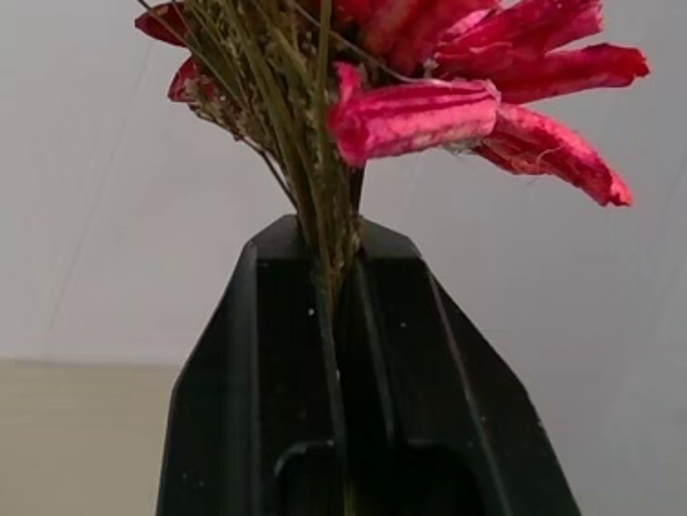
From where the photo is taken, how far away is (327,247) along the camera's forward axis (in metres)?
0.08

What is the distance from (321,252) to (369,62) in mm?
23

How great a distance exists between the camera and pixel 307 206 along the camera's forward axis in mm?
84

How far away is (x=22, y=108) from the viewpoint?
0.49 meters

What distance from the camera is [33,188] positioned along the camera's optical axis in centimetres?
51.6

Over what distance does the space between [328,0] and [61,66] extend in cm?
47.8

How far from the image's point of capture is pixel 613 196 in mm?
84

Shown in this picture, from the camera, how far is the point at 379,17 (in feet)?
0.27

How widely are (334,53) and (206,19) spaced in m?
0.02

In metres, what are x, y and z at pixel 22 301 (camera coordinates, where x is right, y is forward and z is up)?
(-0.252, 0.542, -0.036)

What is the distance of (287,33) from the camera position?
83 mm

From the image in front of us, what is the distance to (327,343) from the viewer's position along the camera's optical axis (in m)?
0.07

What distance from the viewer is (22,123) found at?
1.612ft

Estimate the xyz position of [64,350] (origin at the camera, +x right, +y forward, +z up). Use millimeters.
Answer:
(-234, 588, -79)

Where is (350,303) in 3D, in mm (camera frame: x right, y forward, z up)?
(1, 78, -5)
